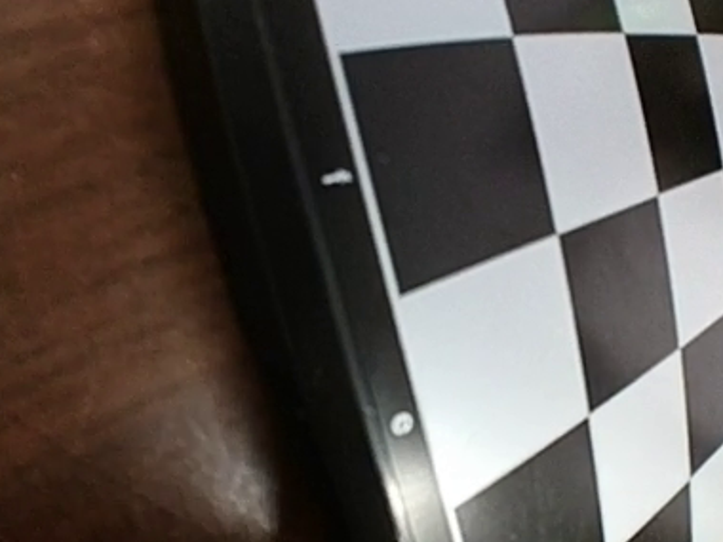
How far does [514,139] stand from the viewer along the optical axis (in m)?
0.101

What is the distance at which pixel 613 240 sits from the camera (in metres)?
0.115

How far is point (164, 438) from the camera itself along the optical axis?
2.99 inches

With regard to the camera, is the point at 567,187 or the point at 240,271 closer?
the point at 240,271

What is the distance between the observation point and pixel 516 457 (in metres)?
0.099

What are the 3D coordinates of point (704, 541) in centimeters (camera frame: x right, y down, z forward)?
(8.9, 6.9, 13.9)

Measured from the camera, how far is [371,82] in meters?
0.086

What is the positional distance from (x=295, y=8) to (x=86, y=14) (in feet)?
0.088

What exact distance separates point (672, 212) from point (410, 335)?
7.6 cm

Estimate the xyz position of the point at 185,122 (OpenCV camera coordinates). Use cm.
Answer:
(-2.2, -1.9, 7.8)

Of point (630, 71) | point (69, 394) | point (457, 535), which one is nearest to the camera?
point (69, 394)

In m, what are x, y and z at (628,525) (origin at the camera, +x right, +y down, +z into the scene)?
(0.056, 0.053, 0.118)

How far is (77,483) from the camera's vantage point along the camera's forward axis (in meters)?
0.070

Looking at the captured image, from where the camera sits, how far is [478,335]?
9.5 centimetres

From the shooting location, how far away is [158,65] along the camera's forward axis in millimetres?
76

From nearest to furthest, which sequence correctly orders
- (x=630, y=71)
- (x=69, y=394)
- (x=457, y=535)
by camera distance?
(x=69, y=394) → (x=457, y=535) → (x=630, y=71)

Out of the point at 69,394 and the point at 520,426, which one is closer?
the point at 69,394

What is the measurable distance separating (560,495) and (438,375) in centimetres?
3.7

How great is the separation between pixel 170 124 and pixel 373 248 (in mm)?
31

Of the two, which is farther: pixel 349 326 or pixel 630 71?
pixel 630 71

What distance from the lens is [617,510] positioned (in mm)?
115
